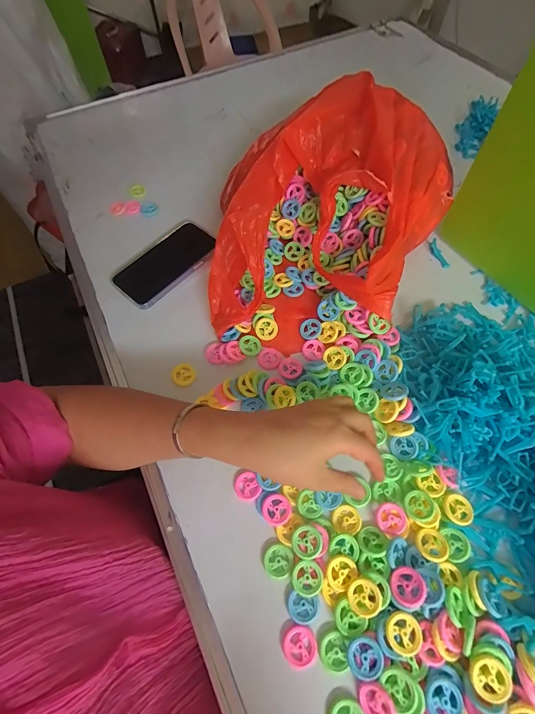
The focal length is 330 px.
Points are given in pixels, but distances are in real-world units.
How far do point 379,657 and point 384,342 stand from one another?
0.31 metres

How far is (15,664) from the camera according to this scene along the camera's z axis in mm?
200

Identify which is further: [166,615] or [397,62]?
[397,62]

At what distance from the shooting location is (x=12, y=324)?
113.2 centimetres

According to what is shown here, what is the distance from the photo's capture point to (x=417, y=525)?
331mm

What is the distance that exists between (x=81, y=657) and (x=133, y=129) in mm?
1055

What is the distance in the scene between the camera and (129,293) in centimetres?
48.4

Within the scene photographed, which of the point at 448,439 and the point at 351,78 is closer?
the point at 448,439

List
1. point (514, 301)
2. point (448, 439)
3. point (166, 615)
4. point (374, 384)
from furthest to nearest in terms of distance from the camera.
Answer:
point (514, 301), point (374, 384), point (448, 439), point (166, 615)

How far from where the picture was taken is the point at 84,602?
25.2 centimetres

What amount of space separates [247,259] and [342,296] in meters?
0.13

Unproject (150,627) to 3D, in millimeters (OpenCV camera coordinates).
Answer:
(-102, 236, 287)

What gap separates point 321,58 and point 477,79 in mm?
374

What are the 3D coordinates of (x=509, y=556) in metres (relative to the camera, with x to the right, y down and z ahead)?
(0.234, 0.193, 0.318)

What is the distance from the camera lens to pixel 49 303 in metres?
1.14

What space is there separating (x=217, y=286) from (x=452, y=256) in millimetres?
352

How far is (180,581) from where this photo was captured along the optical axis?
33.2cm

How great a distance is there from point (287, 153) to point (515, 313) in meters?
0.38

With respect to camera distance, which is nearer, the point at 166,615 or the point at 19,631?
the point at 19,631

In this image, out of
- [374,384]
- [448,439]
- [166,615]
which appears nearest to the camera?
[166,615]

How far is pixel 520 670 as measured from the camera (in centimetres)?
26.8

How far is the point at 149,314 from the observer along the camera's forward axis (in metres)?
0.46

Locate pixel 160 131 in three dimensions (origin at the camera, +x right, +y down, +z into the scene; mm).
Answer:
(-295, -624, 909)
